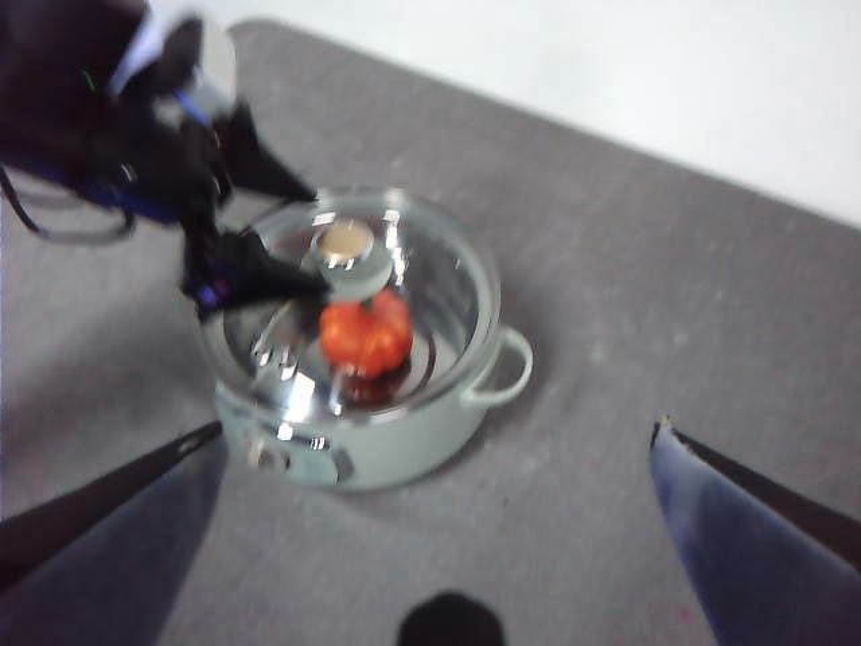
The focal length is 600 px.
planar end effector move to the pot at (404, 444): left: 0.027 metres / down: 0.178 metres
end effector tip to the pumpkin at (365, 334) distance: 0.366 metres
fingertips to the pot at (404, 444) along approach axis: 0.274 metres
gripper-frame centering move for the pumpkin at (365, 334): left: 0.061 metres / down: 0.117 metres
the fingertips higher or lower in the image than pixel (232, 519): higher
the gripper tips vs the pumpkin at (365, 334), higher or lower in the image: lower
